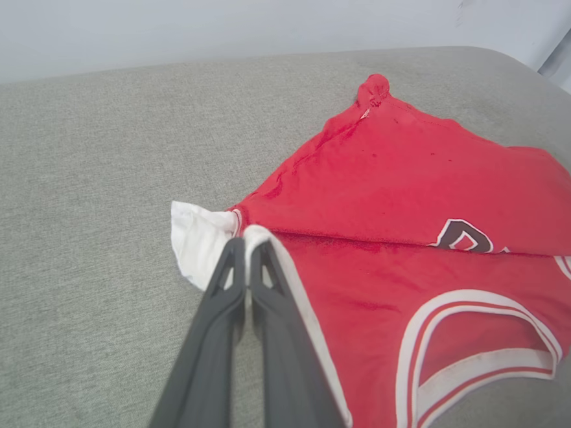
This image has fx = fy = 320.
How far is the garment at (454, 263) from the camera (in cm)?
27.1
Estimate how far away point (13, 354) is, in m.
0.187
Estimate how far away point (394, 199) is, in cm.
28.4
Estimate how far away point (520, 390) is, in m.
0.217
